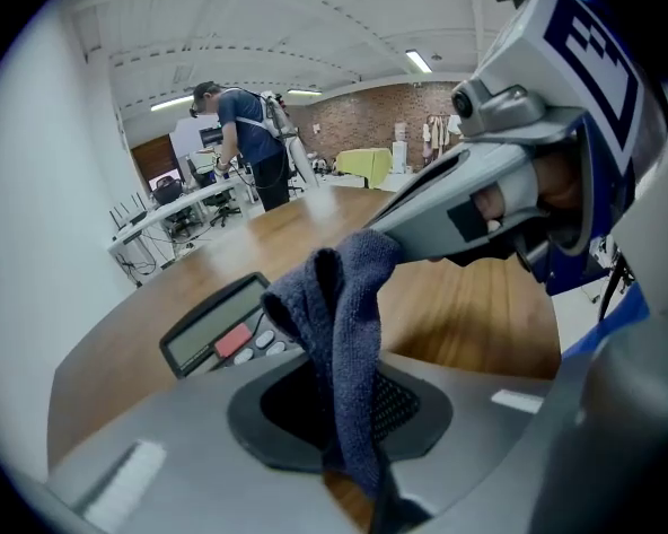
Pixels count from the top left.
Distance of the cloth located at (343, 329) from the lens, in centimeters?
Approximately 7.7 centimeters.
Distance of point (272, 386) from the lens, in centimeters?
Approximately 6.2 centimeters.
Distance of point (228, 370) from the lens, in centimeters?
Approximately 6.7 centimeters.
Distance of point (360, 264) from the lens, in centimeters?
Approximately 9.1 centimeters.
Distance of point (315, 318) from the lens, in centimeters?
Approximately 8.0 centimeters.
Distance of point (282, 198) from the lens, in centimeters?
Approximately 100.5 centimeters.
